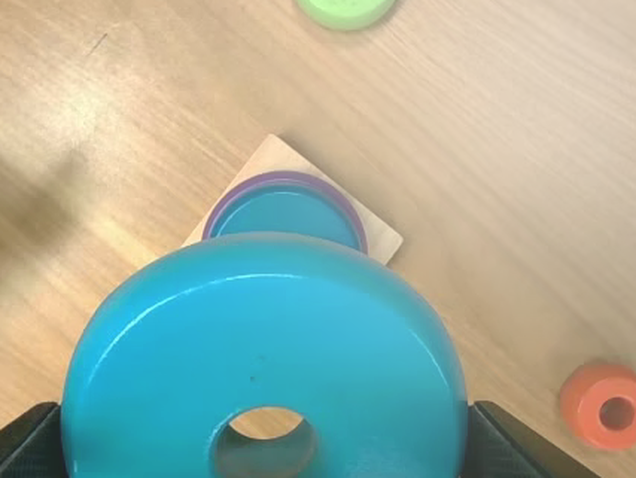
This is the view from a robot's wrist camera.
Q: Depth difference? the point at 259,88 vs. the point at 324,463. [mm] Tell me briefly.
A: It's 206 mm farther away.
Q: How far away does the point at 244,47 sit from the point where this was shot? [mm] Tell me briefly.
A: Around 290 mm.
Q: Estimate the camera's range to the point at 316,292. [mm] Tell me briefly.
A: Somewhere near 79 mm.
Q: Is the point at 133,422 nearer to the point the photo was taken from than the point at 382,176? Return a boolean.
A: true
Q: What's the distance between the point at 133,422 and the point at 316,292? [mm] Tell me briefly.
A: Straight line: 32 mm.
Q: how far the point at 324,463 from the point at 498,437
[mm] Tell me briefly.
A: Just about 25 mm.
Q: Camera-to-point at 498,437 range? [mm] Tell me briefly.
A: The point at 498,437 sits about 83 mm away.
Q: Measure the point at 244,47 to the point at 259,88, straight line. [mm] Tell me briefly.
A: It's about 22 mm.
